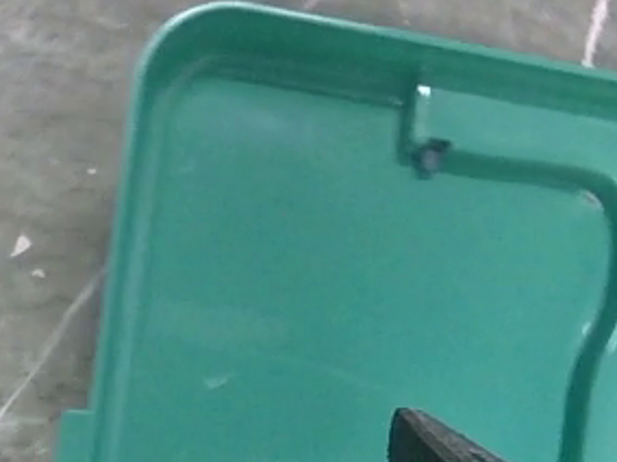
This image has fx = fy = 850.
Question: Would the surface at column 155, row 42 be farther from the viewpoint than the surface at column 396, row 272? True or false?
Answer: False.

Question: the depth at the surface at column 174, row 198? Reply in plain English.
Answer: Looks like 209 mm.

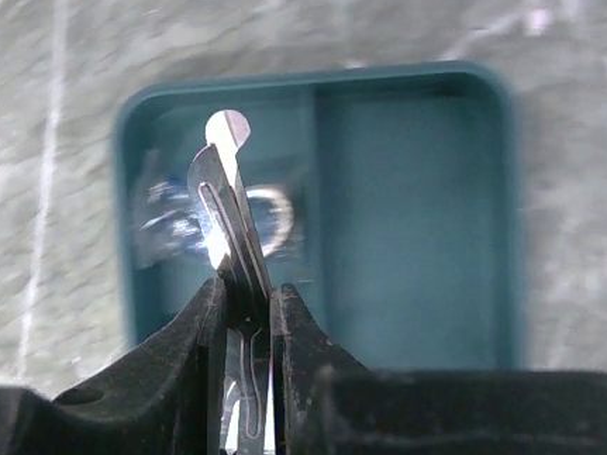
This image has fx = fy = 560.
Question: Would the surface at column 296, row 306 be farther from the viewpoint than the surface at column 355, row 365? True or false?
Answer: True.

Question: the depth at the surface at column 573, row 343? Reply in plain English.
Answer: Looks like 242 mm.

